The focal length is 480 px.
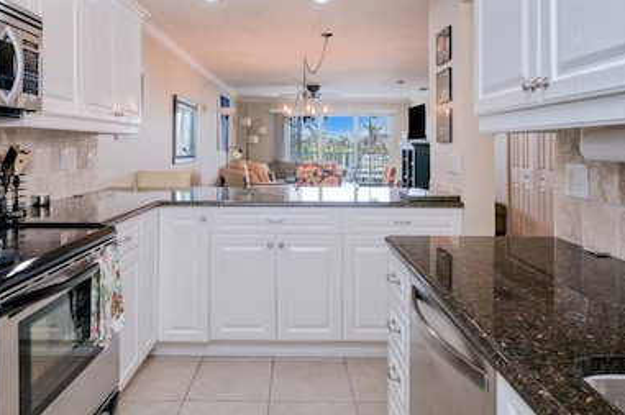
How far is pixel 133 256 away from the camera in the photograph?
2463 millimetres

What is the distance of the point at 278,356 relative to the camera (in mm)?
3138

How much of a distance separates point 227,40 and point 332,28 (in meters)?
1.18

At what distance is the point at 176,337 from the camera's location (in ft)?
9.80

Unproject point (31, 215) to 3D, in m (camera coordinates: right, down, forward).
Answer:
(-1.29, 0.04, 2.08)

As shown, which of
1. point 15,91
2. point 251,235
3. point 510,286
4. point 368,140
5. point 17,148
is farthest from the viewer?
point 368,140

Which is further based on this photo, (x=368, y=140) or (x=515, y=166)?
(x=368, y=140)

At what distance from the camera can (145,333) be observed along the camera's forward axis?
2.73 metres

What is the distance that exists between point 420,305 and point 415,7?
3.25 meters

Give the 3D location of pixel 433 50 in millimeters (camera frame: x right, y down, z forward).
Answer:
(878, -1175, 3663)

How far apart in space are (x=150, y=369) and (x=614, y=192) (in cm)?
244

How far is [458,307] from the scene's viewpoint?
120cm

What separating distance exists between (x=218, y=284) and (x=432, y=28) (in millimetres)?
2401

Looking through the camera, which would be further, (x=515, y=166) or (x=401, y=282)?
(x=515, y=166)

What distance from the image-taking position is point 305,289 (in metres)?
3.05

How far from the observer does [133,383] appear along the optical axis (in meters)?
2.67

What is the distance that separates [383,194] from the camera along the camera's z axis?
339cm

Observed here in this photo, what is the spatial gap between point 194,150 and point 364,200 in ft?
14.0

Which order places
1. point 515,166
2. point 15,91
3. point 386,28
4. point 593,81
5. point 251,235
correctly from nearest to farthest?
point 593,81
point 15,91
point 251,235
point 386,28
point 515,166

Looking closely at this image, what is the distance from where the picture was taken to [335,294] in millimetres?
3064

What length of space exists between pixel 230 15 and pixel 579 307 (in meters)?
3.68

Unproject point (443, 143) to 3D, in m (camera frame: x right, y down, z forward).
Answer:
(0.90, -0.47, 3.57)

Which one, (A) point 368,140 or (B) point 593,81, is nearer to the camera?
(B) point 593,81
